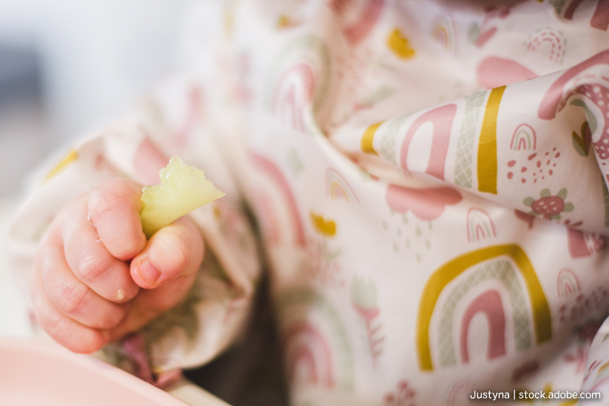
(1) What is the depth separation between the bitten fruit piece at 175,195 and the sleeve at 214,220, the farther of the two in mm?
Solution: around 46 mm
(2) Work out how far point 321,26 is from the camera's viewpoint. (Unit: mm)
Solution: around 204 mm
(3) Which is closest to the camera between point 256,51 and point 164,223?
Solution: point 164,223
